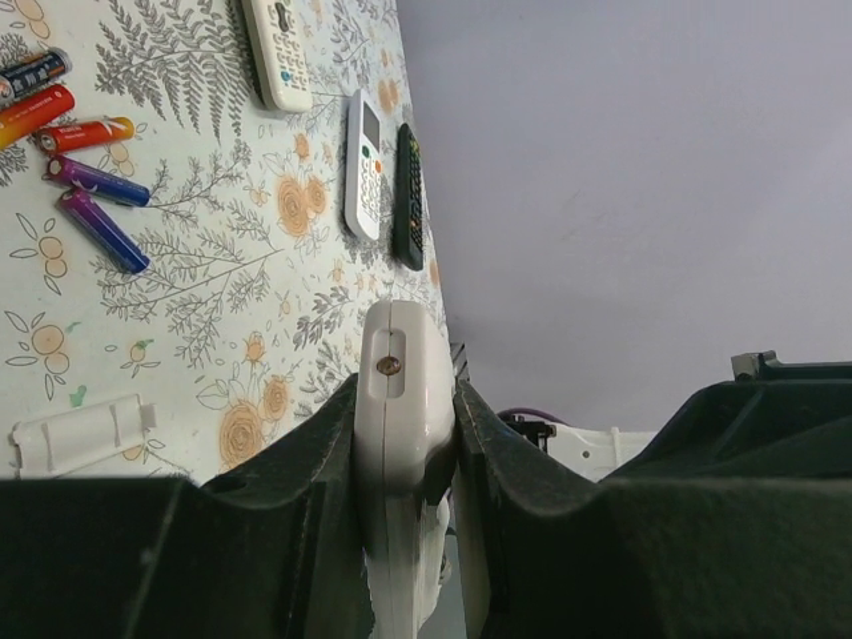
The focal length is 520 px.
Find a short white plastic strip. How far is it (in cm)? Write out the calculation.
Location: (57, 445)
Edges: (78, 409), (91, 463)
Apparent span = sqrt((91 - 78)**2 + (463 - 409)**2) = 56 px
Actual span ~ 2.3 cm
Distance from the camera = focal length * actual span / apparent span = 520 * 2.3 / 56 = 21.4 cm
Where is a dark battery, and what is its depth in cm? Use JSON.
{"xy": [28, 76], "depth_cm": 19.2}
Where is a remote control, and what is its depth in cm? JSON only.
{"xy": [273, 25], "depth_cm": 33.6}
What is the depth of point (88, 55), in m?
0.23
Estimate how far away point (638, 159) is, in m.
0.69
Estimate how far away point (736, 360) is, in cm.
21.5
